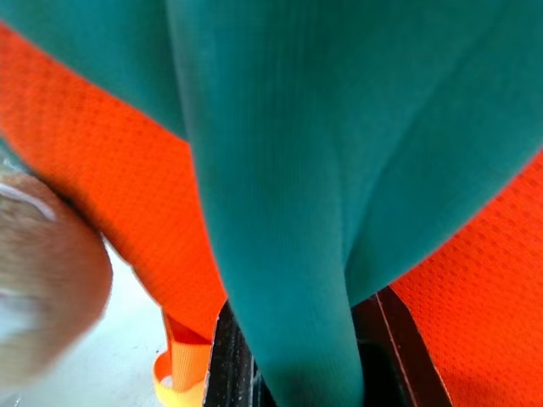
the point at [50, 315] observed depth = 7.5cm.
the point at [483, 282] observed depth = 8.0cm.
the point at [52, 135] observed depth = 7.5cm.
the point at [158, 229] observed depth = 9.2cm.
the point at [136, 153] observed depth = 7.5cm.
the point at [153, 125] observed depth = 7.4cm.
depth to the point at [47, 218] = 7.4cm.
